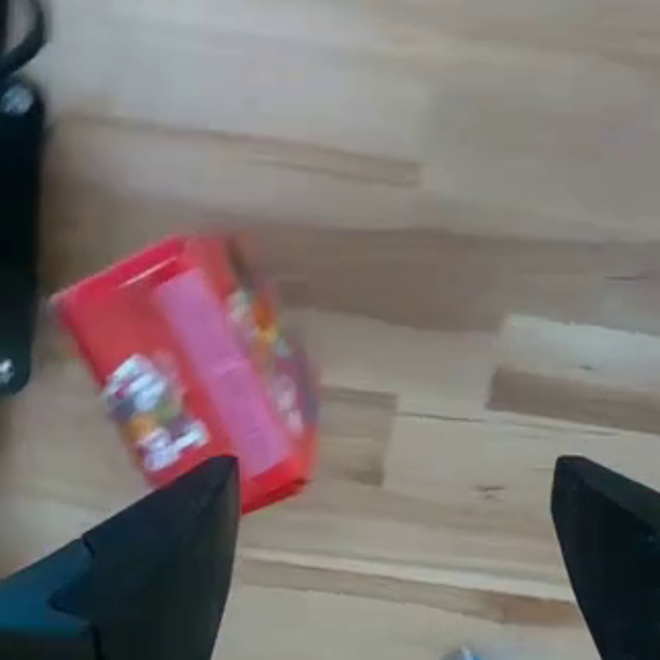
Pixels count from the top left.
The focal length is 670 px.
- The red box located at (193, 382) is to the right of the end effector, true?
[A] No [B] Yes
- A
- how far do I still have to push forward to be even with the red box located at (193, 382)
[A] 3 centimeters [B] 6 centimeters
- B
